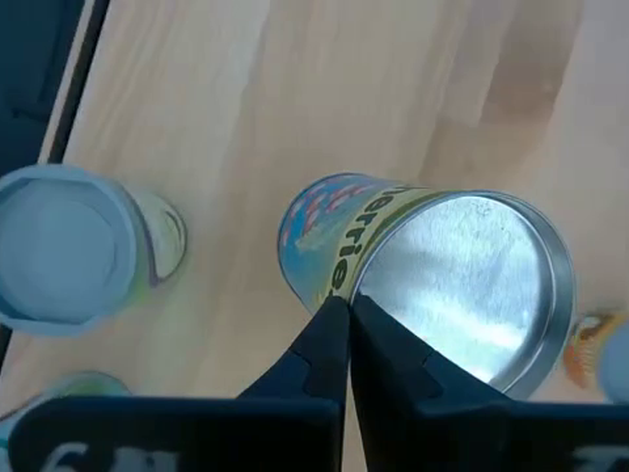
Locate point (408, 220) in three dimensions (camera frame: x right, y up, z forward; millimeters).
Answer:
(24, 4, 108)

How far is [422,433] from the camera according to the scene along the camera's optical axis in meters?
0.055

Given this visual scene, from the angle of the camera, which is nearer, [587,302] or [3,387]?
[3,387]

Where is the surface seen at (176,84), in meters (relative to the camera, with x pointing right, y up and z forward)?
(-0.079, 0.086, 0.240)

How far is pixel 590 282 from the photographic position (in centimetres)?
30.1

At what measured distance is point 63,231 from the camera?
163 millimetres

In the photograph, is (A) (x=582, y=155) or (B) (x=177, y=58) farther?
(A) (x=582, y=155)

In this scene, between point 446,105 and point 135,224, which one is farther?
point 446,105

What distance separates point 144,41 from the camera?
239mm

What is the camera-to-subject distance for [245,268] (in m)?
0.245

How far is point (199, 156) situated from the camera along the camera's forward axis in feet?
0.793

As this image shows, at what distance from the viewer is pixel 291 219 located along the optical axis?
0.650 ft

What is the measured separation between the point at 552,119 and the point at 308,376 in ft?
0.997

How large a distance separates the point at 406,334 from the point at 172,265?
16.2cm

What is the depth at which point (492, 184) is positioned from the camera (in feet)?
0.971

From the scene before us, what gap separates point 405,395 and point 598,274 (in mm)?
304

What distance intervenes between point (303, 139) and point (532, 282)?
157mm

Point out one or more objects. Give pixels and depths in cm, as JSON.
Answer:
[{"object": "blue-and-yellow tin can", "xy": [433, 283], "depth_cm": 12.3}]
